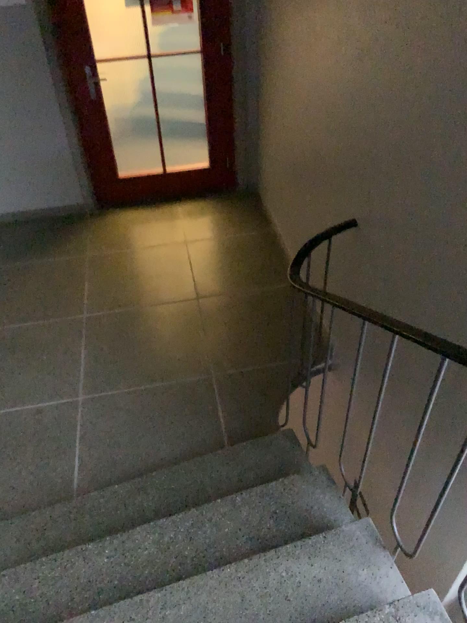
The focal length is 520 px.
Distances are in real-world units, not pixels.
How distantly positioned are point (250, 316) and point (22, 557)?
1.78 m

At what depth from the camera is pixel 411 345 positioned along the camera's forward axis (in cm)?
191

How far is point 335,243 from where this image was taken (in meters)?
2.51

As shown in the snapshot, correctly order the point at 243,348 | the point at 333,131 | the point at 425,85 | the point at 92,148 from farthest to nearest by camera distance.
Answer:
the point at 92,148, the point at 243,348, the point at 333,131, the point at 425,85

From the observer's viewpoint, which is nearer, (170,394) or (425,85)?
(425,85)

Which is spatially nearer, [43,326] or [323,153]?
[323,153]

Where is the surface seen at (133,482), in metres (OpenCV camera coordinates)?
(-0.44, 0.79, 2.31)

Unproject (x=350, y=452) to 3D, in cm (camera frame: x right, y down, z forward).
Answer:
(65, 81, 285)

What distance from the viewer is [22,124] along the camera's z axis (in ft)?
12.3

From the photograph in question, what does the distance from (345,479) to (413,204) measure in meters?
1.70

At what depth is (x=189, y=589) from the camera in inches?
64.9

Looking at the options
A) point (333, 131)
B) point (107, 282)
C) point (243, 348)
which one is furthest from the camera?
point (107, 282)

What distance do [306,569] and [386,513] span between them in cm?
87

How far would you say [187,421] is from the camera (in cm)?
267

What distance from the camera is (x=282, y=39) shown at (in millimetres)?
3129

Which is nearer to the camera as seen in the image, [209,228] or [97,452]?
[97,452]

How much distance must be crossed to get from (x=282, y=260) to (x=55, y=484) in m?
1.95

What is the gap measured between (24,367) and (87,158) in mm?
1839

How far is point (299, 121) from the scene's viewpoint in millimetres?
2775

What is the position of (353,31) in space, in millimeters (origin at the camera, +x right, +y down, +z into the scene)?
(487, -1106, 2104)

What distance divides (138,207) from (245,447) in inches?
100

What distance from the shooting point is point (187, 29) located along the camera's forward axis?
364cm

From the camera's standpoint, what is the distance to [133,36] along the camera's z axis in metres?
3.60
